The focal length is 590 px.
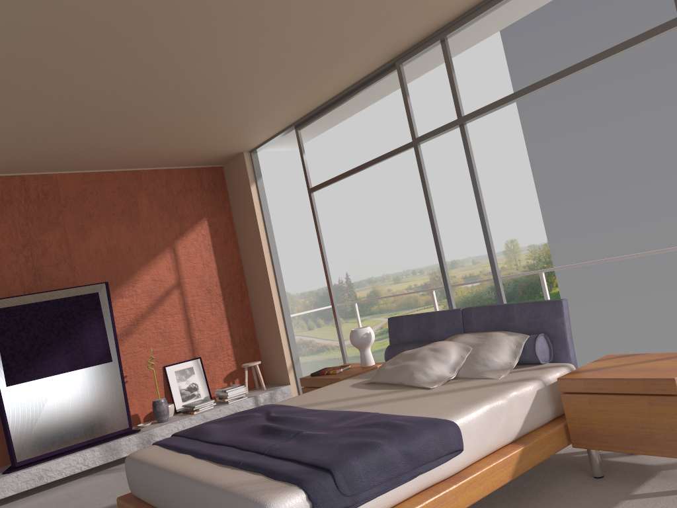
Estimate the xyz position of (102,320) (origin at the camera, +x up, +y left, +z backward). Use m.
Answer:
(-0.68, 2.43, -6.03)

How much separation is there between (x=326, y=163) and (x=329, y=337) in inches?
281

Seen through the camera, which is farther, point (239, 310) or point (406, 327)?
point (239, 310)

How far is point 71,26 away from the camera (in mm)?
3516

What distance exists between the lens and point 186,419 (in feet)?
20.4

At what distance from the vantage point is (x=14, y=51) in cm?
367

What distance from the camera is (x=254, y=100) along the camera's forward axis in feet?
17.9

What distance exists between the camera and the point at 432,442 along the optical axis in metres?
2.69

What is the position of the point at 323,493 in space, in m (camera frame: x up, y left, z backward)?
(-0.95, 0.06, -2.33)

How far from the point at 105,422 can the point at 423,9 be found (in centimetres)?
479

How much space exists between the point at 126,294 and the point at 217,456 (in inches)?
161

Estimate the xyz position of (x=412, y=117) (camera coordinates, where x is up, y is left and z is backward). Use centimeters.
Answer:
(118, -64, -508)

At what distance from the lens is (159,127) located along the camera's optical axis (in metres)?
5.67

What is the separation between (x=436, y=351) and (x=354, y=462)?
5.28 ft

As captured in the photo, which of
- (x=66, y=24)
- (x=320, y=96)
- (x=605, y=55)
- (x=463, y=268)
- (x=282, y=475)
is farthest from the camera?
(x=463, y=268)

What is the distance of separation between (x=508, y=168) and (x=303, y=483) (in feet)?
76.0

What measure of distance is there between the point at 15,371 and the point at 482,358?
4.32 metres

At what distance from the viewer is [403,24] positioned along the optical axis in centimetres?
448

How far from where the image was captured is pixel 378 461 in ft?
8.22

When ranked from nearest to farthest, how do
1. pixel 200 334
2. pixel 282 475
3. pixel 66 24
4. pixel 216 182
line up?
pixel 282 475
pixel 66 24
pixel 200 334
pixel 216 182

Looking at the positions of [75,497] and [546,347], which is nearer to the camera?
[546,347]

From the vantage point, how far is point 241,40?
4163mm

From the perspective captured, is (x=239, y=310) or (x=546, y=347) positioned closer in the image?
(x=546, y=347)
